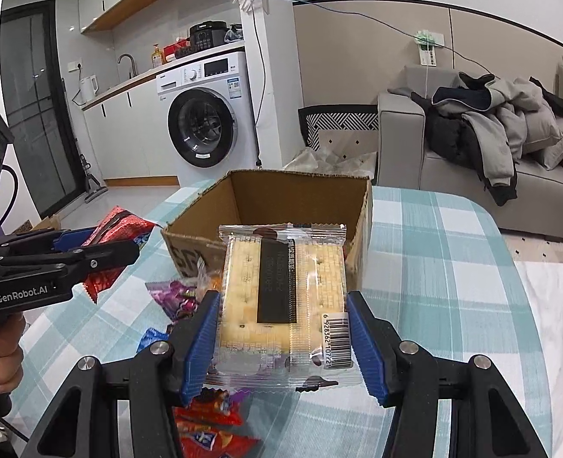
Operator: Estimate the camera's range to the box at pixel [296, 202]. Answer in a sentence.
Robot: The box at pixel [296, 202] sits 1.1 ft from the camera.
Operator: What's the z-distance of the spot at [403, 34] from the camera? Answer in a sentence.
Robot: The picture puts the spot at [403, 34] at a depth of 3.9 ft.
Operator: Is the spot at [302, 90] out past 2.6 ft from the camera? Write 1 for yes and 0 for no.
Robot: 1
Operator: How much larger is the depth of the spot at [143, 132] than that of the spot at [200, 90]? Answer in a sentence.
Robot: The distance from the camera to the spot at [143, 132] exceeds that to the spot at [200, 90] by 1.5 ft.
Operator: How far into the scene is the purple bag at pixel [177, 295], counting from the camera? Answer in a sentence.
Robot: Along the camera's viewing axis, the purple bag at pixel [177, 295] is 0.8 ft out.
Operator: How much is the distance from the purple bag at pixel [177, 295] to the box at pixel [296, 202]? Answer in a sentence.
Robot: The direct distance between the purple bag at pixel [177, 295] and the box at pixel [296, 202] works out to 0.6 ft.
